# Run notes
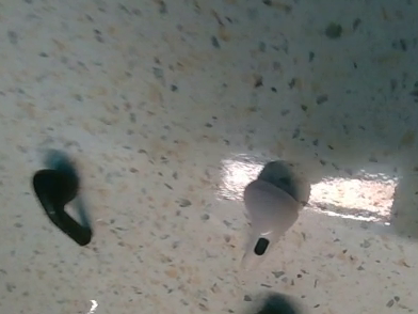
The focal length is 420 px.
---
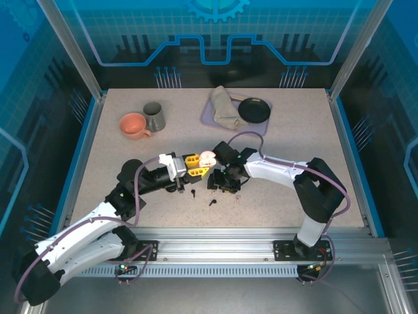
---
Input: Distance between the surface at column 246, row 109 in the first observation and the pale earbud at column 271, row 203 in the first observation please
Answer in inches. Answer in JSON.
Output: {"result_in": 1.0}
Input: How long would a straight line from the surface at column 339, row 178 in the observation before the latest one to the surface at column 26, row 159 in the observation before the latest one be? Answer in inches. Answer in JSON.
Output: {"result_in": 4.7}
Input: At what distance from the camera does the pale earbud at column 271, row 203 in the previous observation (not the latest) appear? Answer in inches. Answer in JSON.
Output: {"result_in": 4.5}
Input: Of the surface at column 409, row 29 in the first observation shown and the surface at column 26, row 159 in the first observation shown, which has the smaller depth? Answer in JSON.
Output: {"result": "surface at column 409, row 29 in the first observation shown"}
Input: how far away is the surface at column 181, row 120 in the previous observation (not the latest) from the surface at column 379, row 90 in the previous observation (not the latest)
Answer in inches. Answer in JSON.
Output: {"result_in": 2.2}
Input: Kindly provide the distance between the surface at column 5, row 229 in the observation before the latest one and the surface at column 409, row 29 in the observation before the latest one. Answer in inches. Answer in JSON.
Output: {"result_in": 7.1}
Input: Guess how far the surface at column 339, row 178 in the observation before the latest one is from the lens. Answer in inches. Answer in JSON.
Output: {"result_in": 4.2}
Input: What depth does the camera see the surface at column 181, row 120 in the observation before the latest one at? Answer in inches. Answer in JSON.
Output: {"result_in": 4.9}
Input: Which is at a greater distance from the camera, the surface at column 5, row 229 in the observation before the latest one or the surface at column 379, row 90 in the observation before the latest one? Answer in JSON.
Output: {"result": "surface at column 5, row 229 in the observation before the latest one"}
